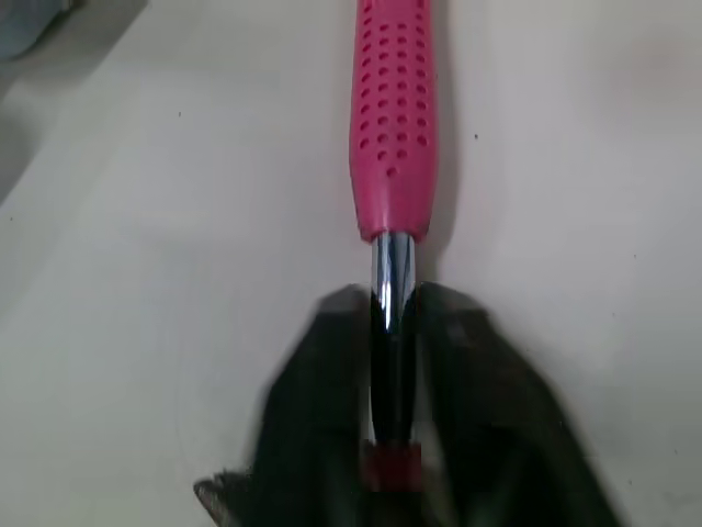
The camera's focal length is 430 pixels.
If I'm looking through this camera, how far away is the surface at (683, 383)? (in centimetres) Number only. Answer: 9.2
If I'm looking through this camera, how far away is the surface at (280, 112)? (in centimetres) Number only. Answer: 11.8
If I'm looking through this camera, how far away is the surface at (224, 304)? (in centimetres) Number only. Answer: 10.3
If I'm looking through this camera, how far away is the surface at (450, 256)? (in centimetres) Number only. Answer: 10.4
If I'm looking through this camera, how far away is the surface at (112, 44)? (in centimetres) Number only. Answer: 12.4
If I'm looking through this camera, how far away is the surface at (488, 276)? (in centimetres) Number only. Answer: 10.2
